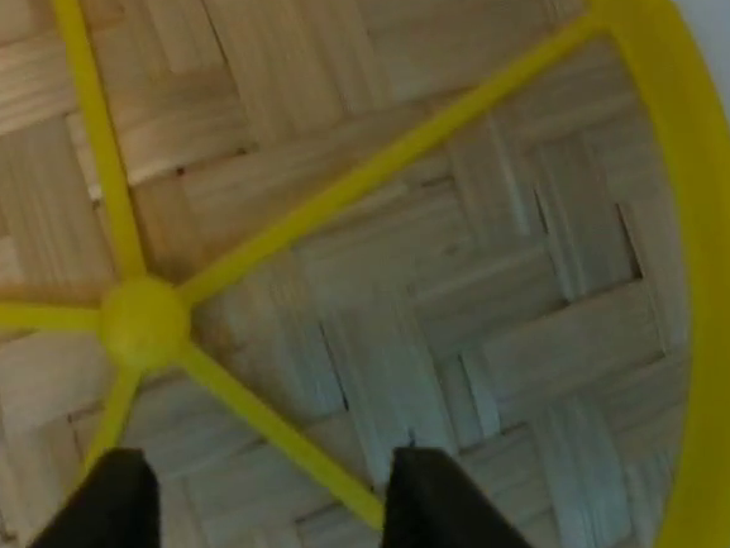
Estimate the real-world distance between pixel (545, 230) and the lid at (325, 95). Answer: Straight line: 4.5 centimetres.
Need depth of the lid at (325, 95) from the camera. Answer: About 19.1 centimetres.
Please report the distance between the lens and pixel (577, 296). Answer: Around 20.2 centimetres.
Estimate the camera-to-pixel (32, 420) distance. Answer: The camera is 17.6 centimetres from pixel (32, 420).
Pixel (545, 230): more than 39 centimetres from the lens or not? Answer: no
